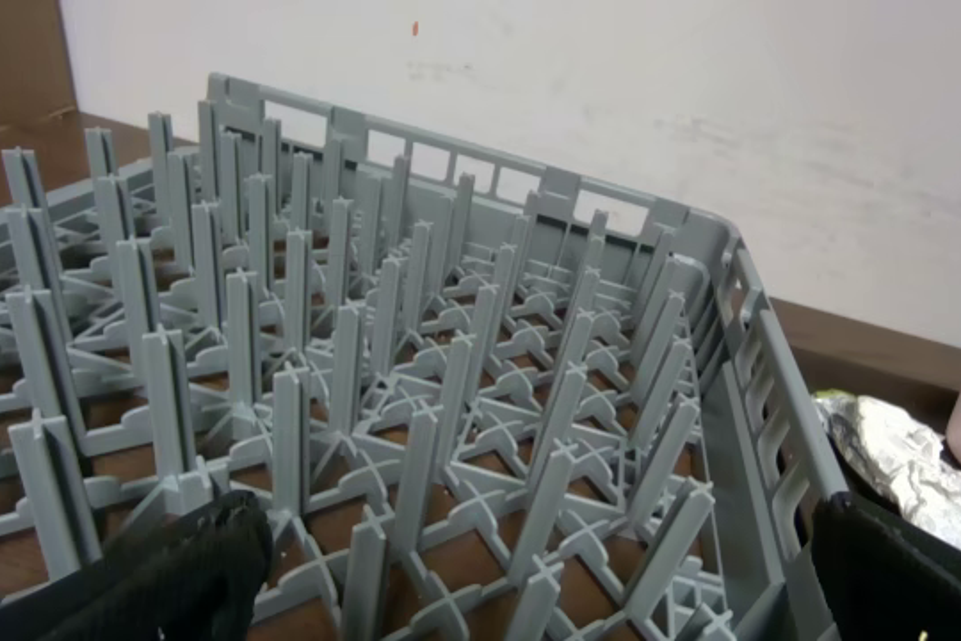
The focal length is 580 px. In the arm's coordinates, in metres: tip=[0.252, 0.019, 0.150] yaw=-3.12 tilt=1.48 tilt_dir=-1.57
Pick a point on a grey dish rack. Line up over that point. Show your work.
Grey dish rack: at (428, 337)
Where the gripper would land: below the picture
Offset right in the picture ≈ -0.040 m
Offset up in the picture ≈ 0.276 m
Picture right, in the arm's axes = (cos(yaw), sin(yaw)) = (cos(-3.12), sin(-3.12)) = (-1.000, -0.022)
Picture up, in the arm's axes = (-sin(yaw), cos(yaw)) = (0.022, -1.000)
Move = offset right × picture right + offset up × picture up = -0.040 × (-1.000, -0.022) + 0.276 × (0.022, -1.000) = (0.046, -0.275) m
New position = tip + move = (0.252, 0.019) + (0.046, -0.275) = (0.298, -0.256) m
Distance to move = √(0.046² + (-0.275)²) = 0.279 m
Lined up already (within 0.02 m)? 0.279 ≥ 0.02, so no
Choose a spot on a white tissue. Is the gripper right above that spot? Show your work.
White tissue: at (890, 446)
Where the gripper would land: below the picture
Offset right in the picture ≈ 0.272 m
Offset up in the picture ≈ 0.219 m
Picture right, in the arm's axes = (cos(yaw), sin(yaw)) = (cos(-3.12), sin(-3.12)) = (-1.000, -0.022)
Picture up, in the arm's axes = (-sin(yaw), cos(yaw)) = (0.022, -1.000)
Move = offset right × picture right + offset up × picture up = 0.272 × (-1.000, -0.022) + 0.219 × (0.022, -1.000) = (-0.267, -0.225) m
New position = tip + move = (0.252, 0.019) + (-0.267, -0.225) = (-0.015, -0.206) m
Distance to move = √((-0.267)² + (-0.225)²) = 0.349 m
Lined up (within 0.02 m)? 0.349 ≥ 0.02, so no
